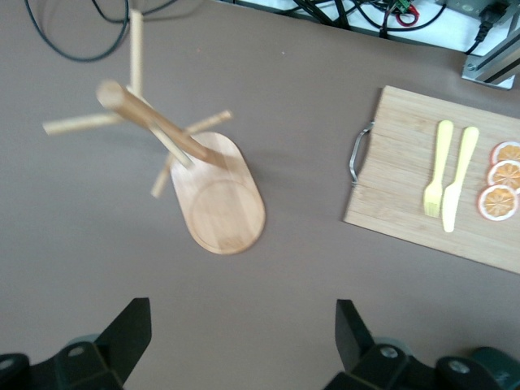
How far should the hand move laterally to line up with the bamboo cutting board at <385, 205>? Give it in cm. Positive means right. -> +21.2
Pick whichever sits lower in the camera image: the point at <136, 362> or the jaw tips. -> the point at <136, 362>
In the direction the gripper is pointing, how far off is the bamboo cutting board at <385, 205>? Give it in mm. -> 356
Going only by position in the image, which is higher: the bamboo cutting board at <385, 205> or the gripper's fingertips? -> the bamboo cutting board at <385, 205>
